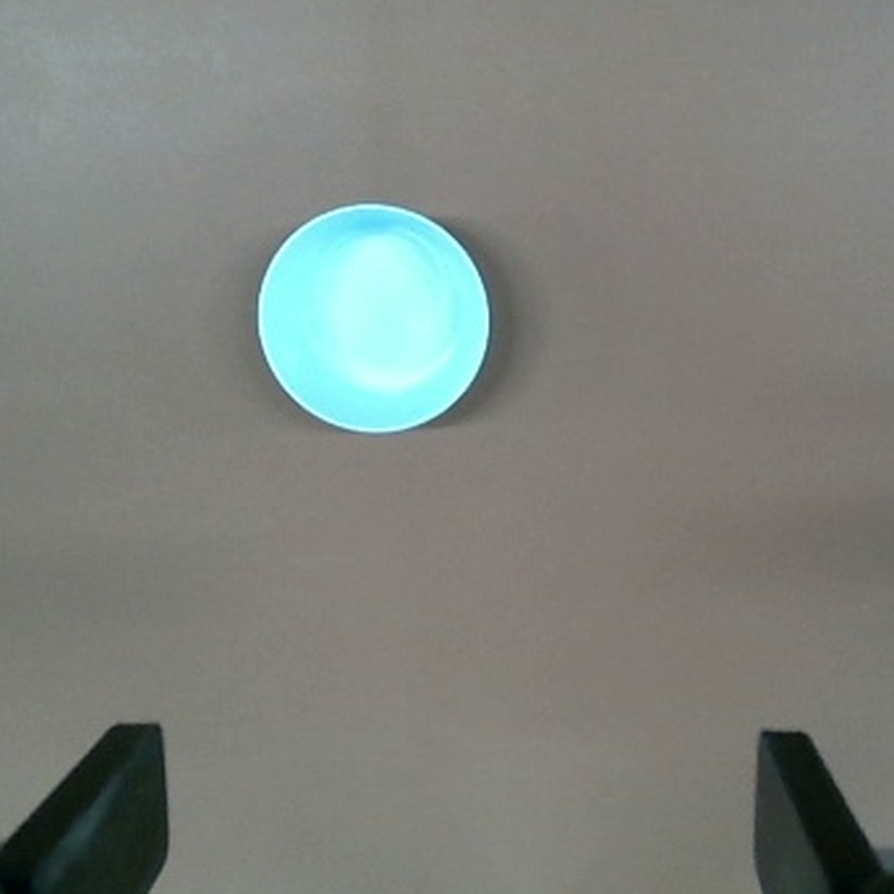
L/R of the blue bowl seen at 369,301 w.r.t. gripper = Left
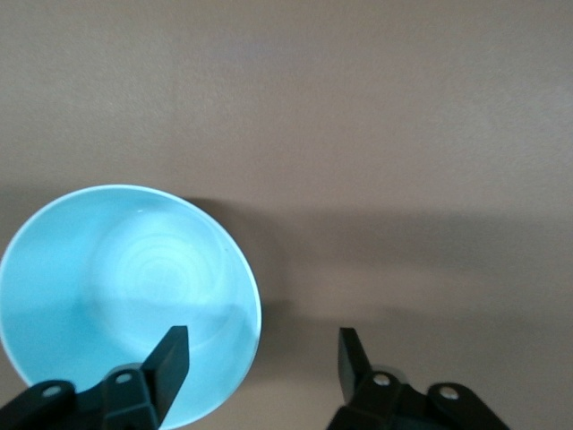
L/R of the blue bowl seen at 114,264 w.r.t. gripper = Left
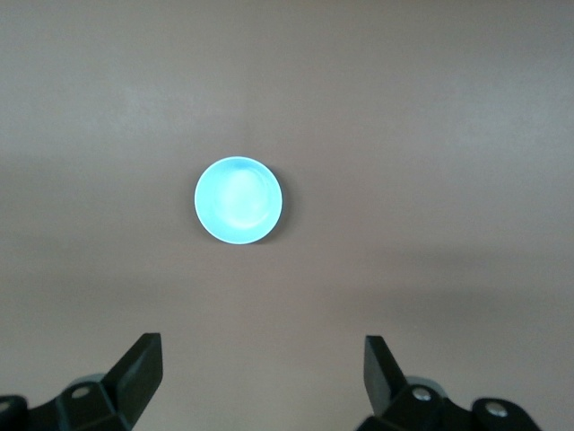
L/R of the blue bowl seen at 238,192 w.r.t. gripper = Left
